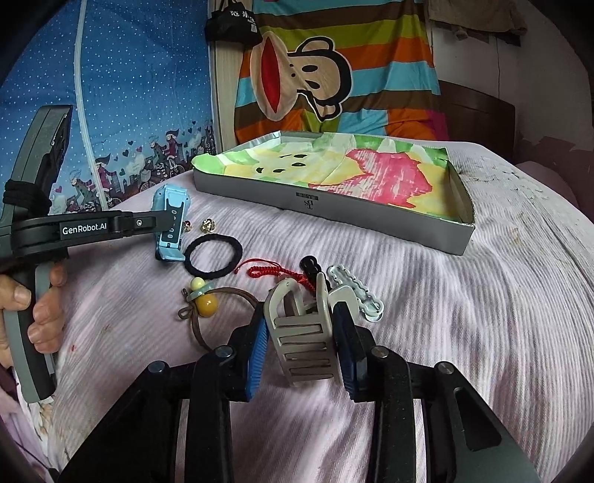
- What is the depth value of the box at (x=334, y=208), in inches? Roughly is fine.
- about 8in
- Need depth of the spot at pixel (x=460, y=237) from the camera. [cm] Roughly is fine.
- about 16cm
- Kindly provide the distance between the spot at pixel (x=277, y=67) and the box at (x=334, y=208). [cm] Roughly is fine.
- about 142cm
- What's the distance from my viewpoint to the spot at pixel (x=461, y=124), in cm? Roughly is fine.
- about 105cm
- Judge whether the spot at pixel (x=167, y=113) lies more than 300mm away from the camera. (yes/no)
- yes
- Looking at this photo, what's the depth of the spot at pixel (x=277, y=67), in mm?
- about 1086mm
